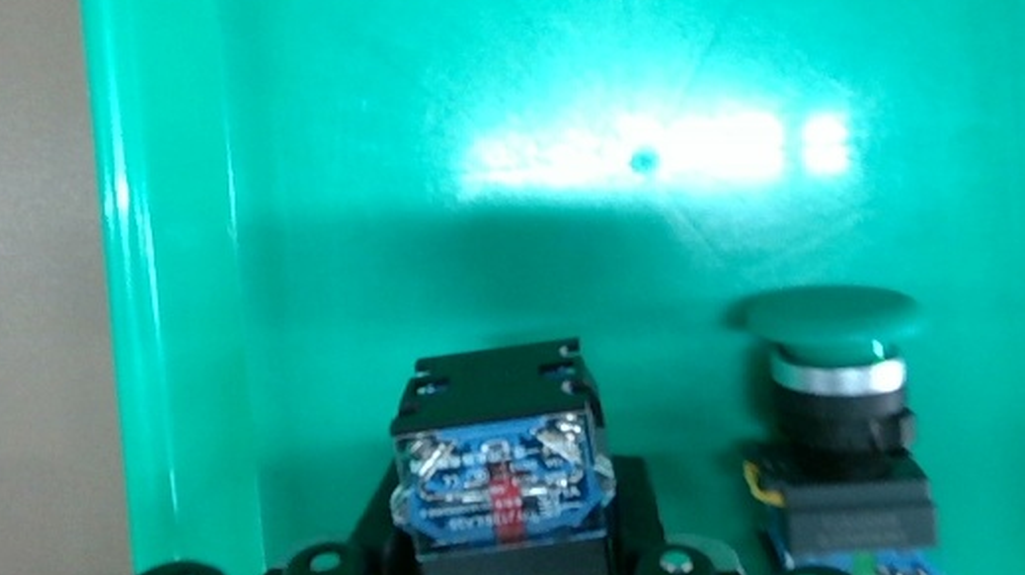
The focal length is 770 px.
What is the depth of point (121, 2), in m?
0.177
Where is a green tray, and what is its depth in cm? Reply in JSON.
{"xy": [492, 46], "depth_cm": 19.4}
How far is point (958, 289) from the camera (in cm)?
19.1
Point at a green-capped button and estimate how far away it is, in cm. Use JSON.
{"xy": [826, 327], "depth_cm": 17.3}
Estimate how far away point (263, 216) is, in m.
0.197
